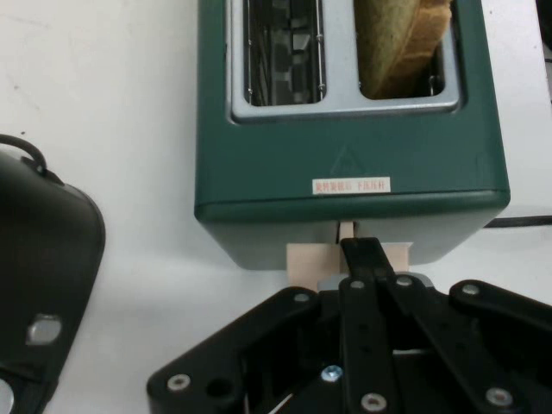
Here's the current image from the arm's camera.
How distant is the toaster at x=344, y=155 from the flat lever at x=306, y=259? Tell me briefly. Just about 46 millimetres.
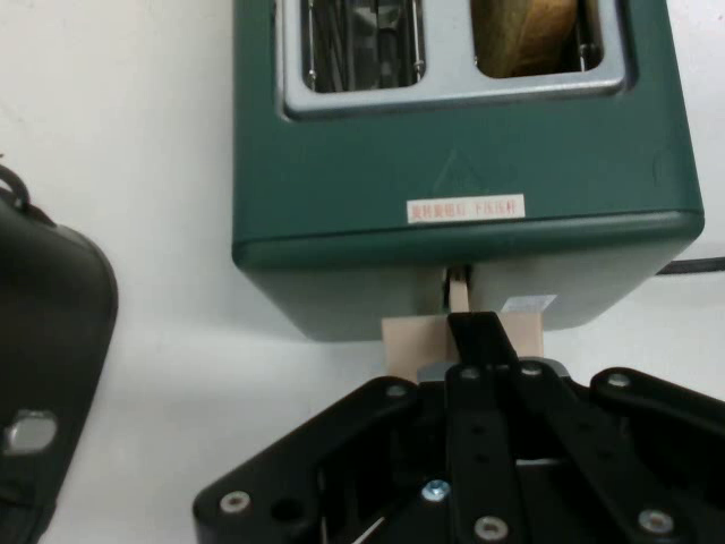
How distant is the lever at x=408, y=338 from the bread at x=532, y=34? Tell me briefly. Just about 99 millimetres.
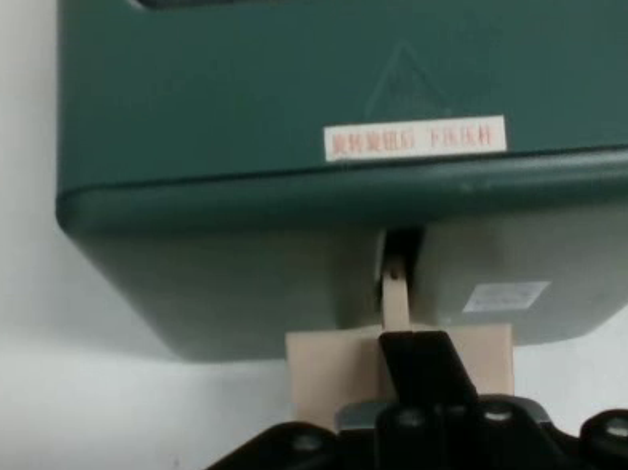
How distant is the lever at x=401, y=358 from pixel x=440, y=197? Tell me briefly. Just about 35 millimetres.
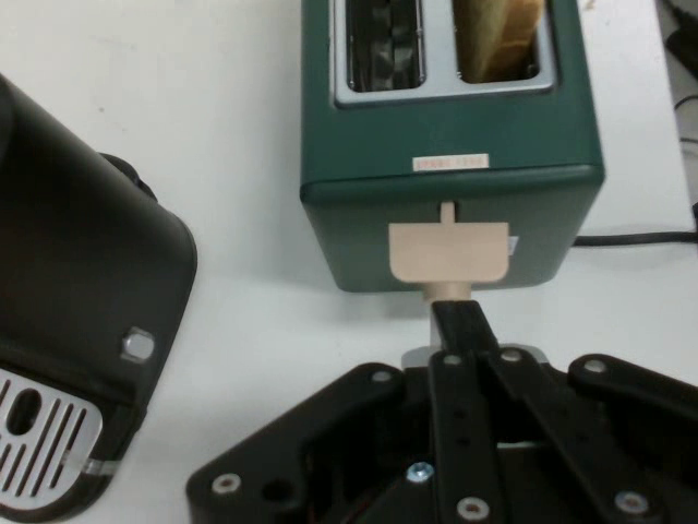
How distant is pixel x=565, y=436 from the beige lever at x=447, y=250? Tell me briefly. Just about 150 millimetres.
